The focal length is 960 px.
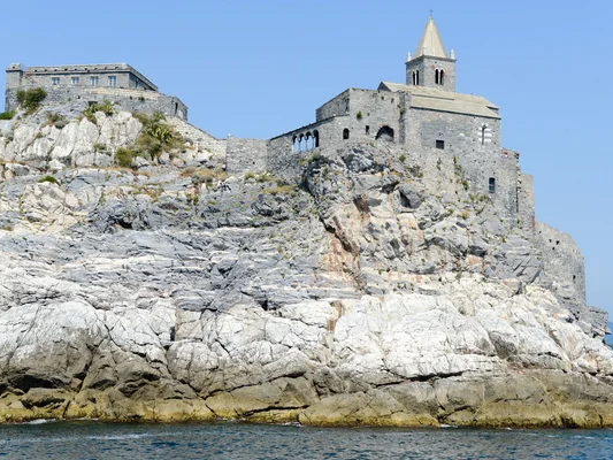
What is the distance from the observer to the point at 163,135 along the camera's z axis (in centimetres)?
7318

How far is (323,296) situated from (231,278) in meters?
5.93

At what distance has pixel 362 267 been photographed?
59.1 meters

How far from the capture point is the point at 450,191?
2576 inches

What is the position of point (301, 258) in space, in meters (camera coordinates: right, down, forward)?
(-0.28, 1.74, 59.16)

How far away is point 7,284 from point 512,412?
97.0 feet

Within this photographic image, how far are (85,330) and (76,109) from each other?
87.4ft

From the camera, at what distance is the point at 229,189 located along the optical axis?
6640cm

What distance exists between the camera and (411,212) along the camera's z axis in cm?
6223

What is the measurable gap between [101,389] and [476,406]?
66.7 ft

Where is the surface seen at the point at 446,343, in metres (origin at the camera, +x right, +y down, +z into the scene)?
(7.98, 6.44, 54.49)

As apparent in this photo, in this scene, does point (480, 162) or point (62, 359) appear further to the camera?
point (480, 162)

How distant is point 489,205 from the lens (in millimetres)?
66585

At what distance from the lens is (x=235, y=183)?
67.0m

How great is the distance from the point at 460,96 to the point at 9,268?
3473 centimetres

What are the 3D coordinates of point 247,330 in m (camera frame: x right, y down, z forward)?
(-3.35, 5.75, 54.67)

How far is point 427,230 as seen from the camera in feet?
203

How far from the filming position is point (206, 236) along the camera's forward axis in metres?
62.6

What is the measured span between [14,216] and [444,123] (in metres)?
30.2

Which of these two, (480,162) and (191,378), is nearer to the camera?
(191,378)

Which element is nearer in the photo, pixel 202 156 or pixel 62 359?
pixel 62 359
